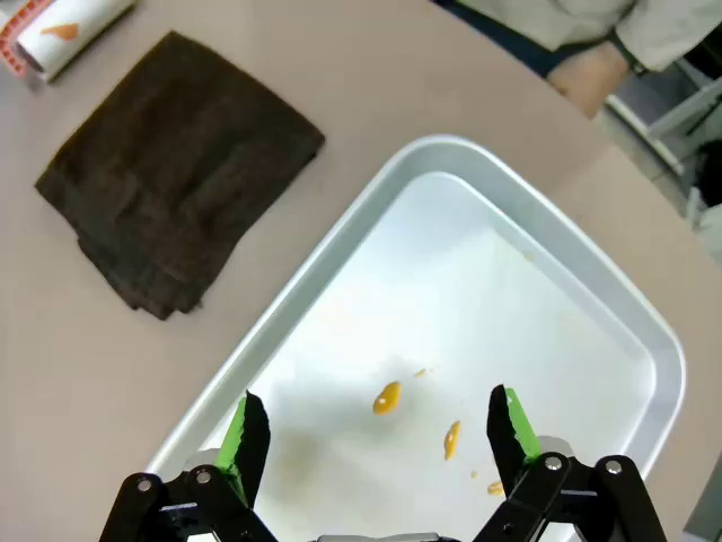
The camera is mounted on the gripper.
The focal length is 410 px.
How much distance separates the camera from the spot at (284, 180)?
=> 255 mm.
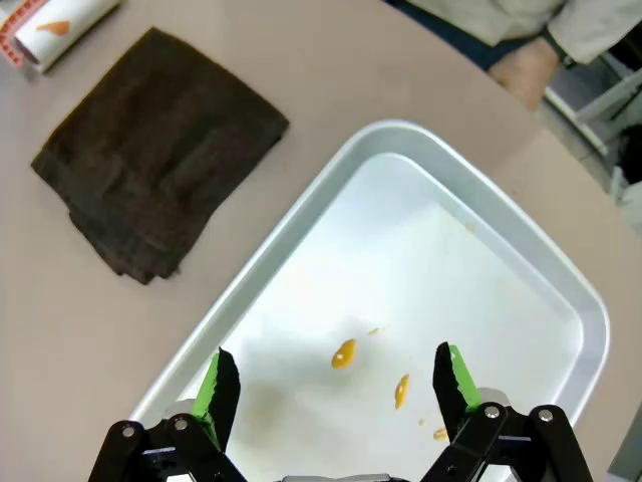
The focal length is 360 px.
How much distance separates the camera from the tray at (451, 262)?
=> 267 mm.
